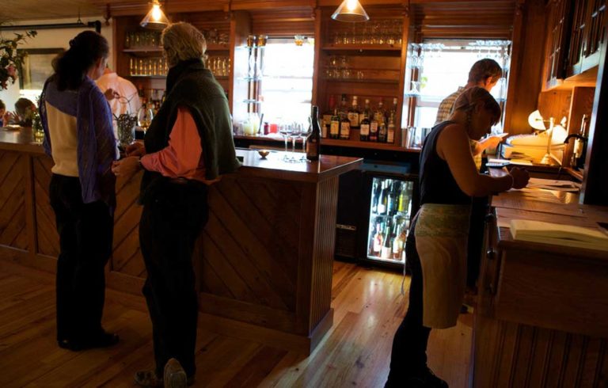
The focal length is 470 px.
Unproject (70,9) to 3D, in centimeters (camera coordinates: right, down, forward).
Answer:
(-297, -236, 604)

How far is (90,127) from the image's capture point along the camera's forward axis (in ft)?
7.27

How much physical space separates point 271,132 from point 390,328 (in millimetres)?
2816

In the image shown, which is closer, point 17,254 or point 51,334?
point 51,334

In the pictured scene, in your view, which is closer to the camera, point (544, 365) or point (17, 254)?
point (544, 365)

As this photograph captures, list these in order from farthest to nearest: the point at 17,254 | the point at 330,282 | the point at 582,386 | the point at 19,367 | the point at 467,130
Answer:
1. the point at 17,254
2. the point at 330,282
3. the point at 19,367
4. the point at 467,130
5. the point at 582,386

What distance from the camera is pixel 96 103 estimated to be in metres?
2.22

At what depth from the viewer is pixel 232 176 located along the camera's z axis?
2.46m

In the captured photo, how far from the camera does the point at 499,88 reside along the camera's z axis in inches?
159

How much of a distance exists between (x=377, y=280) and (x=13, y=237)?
107 inches

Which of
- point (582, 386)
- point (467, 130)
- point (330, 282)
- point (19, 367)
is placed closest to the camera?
point (582, 386)

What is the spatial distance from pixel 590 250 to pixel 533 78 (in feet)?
10.3

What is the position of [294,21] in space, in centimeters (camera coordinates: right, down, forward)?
(-10, -178, 489)

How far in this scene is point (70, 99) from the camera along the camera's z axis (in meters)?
2.21

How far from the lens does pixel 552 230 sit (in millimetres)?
1316

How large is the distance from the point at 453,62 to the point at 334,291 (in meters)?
2.49

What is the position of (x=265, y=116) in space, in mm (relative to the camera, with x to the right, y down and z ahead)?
(-427, -868, 5277)

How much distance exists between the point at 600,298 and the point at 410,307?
872mm

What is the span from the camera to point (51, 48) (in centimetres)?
673

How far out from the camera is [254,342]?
8.52 feet

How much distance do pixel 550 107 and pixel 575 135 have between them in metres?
1.42

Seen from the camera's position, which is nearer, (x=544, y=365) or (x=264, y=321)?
(x=544, y=365)

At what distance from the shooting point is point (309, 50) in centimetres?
497
